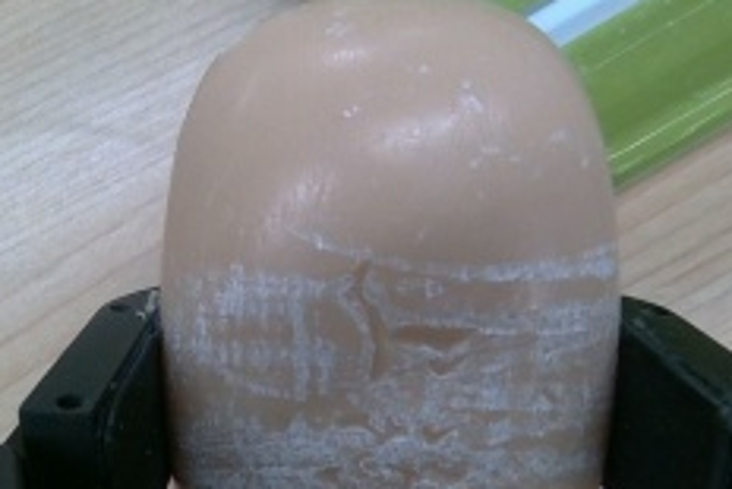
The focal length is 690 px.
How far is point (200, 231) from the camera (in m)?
0.067
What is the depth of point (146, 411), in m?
0.074
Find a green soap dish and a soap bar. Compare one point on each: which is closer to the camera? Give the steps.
Green soap dish: at (692, 29), depth: about 12.5 cm
Soap bar: at (389, 291), depth: about 6.3 cm
Compare the depths: 6.3 < 12.5
Closer: soap bar
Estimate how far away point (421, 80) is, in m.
0.063
